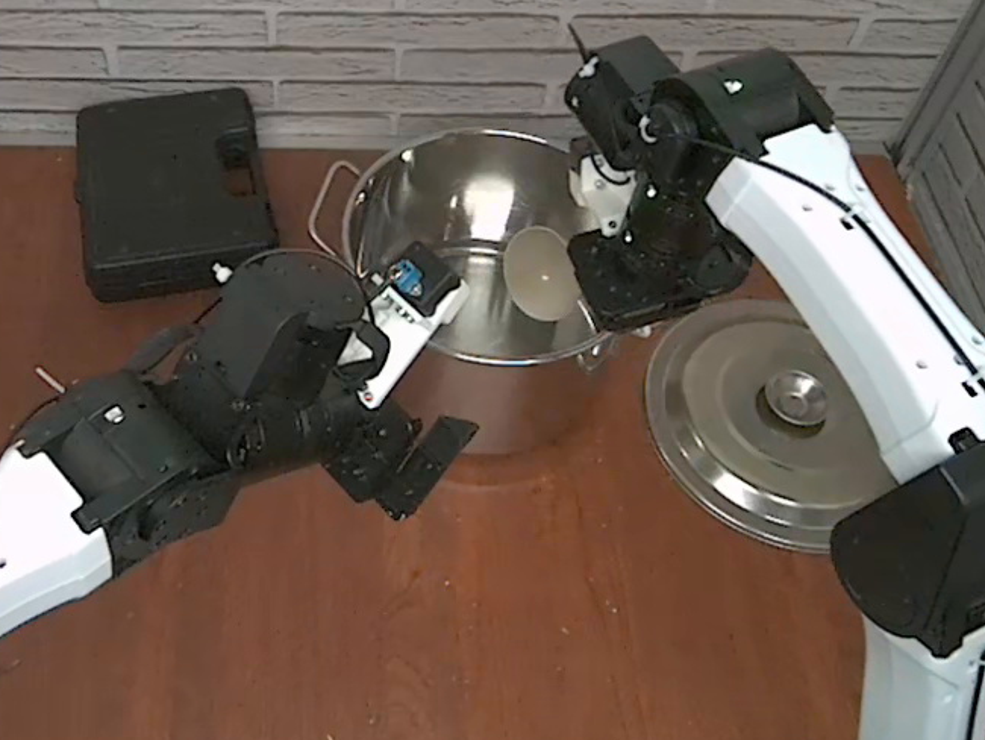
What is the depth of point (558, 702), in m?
0.856
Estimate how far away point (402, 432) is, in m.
0.619
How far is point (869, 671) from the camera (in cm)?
62.0
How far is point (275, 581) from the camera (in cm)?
91.7
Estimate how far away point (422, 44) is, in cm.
116.3
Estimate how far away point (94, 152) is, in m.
1.177
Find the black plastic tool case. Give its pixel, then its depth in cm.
(149, 170), 114.9 cm
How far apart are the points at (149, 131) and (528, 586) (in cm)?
60.9
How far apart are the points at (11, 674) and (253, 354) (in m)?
0.498
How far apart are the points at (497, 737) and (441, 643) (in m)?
0.082
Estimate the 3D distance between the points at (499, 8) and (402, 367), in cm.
61.5
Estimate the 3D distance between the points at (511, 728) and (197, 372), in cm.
47.6
